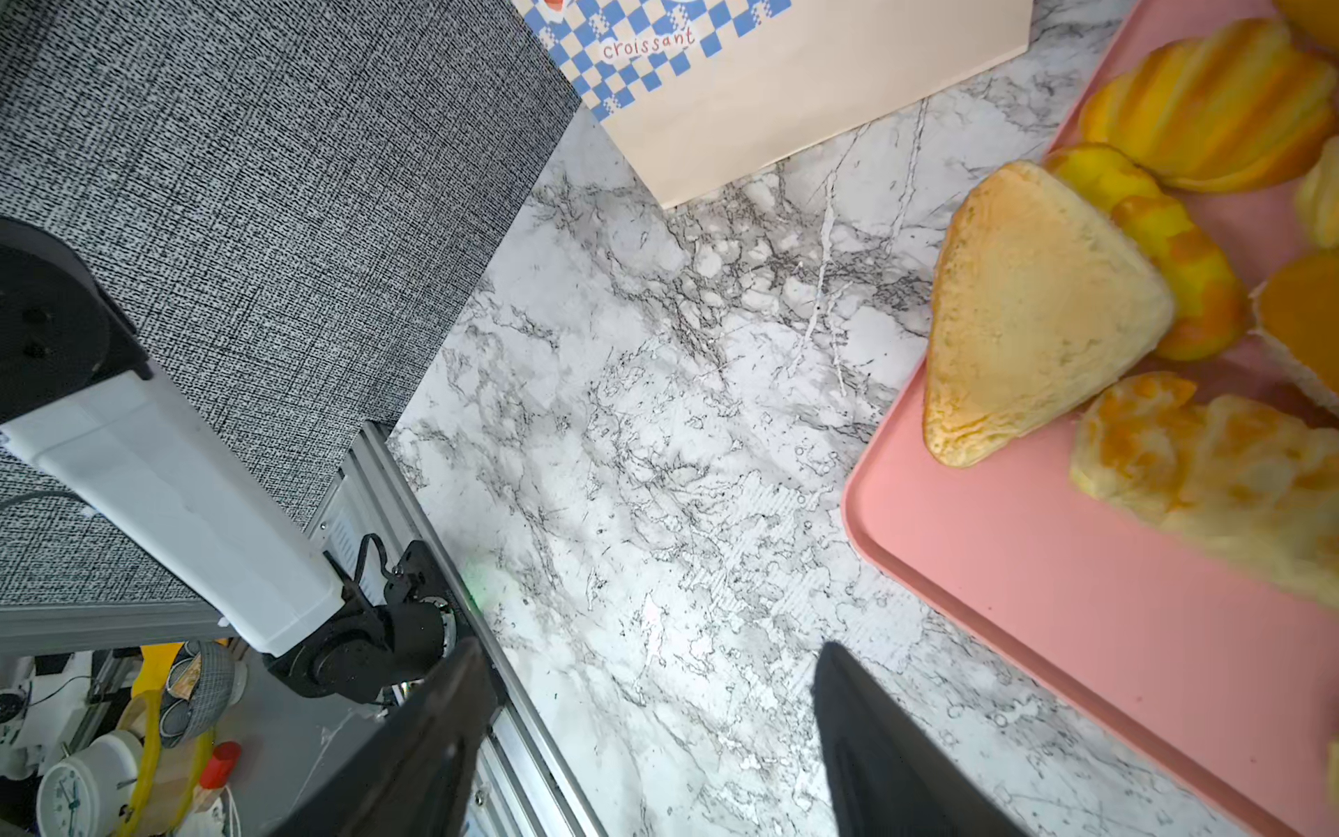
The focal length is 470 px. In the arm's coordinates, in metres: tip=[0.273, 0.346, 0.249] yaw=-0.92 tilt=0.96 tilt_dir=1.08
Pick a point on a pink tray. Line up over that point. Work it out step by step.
Pink tray: at (1192, 658)
Where the gripper would land: (845, 621)
Gap right in the picture ~ 0.144 m
Gap up in the picture ~ -0.013 m
Picture right, in the arm's axes = (cos(yaw), sin(yaw)) = (cos(-0.92), sin(-0.92)) = (0.606, -0.796)
Picture up, in the arm's axes = (-sin(yaw), cos(yaw)) = (0.796, 0.606)
Move = gap right * picture right + gap up * picture up = 0.144 * (0.606, -0.796) + (-0.013) * (0.796, 0.606) = (0.077, -0.123) m
Goal = tip + move = (0.273, 0.346) + (0.077, -0.123) = (0.350, 0.223) m
Distance to move = sqrt(0.077**2 + (-0.123)**2) = 0.145 m
Lined up before moving (within 0.02 m)? 0.145 >= 0.02, so no
